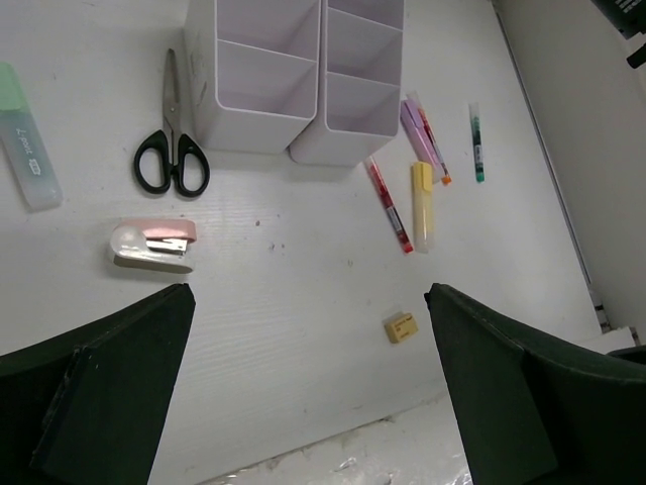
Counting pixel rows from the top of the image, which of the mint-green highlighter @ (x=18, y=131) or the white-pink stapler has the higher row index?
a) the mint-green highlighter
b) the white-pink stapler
b) the white-pink stapler

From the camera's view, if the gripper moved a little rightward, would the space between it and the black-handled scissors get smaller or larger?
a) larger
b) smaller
a) larger

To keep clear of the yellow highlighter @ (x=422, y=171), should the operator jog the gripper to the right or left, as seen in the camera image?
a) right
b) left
b) left

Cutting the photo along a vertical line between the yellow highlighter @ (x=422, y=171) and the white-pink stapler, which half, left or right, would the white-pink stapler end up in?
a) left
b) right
a) left

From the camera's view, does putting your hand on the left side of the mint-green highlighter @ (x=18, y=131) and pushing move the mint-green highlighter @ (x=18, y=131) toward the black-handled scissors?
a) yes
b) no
a) yes

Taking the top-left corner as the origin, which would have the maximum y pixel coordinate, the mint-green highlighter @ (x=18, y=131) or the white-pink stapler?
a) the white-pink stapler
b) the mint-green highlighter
a) the white-pink stapler

